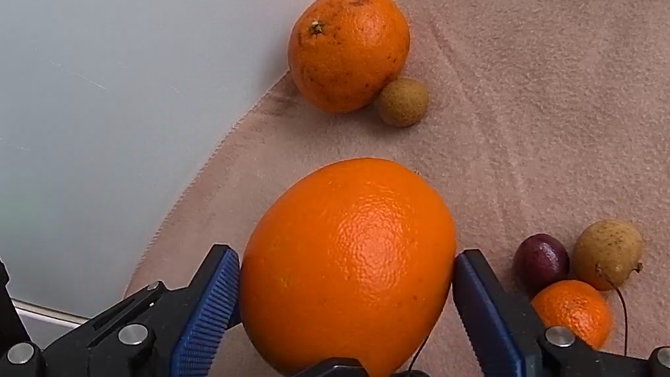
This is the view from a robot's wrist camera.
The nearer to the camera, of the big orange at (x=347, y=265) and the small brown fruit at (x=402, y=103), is the big orange.
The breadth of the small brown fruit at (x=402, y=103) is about 27 mm.
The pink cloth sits 167 mm from the camera.
